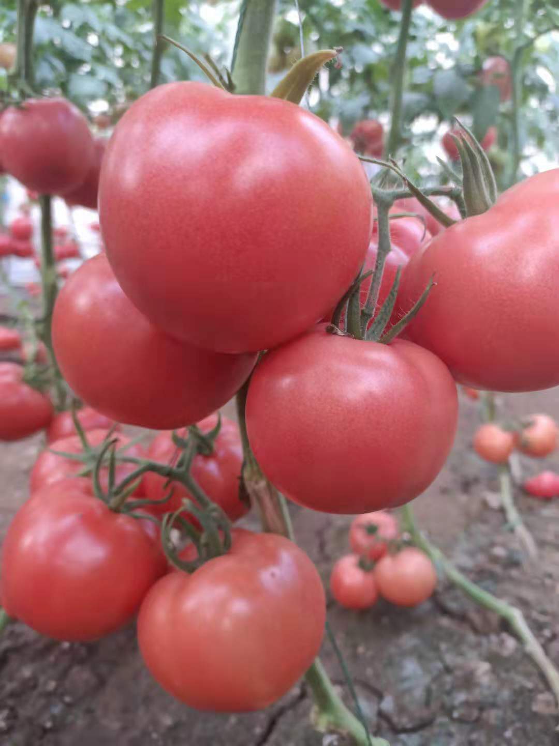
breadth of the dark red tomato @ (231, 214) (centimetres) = 8.8
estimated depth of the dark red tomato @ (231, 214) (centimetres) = 25.6
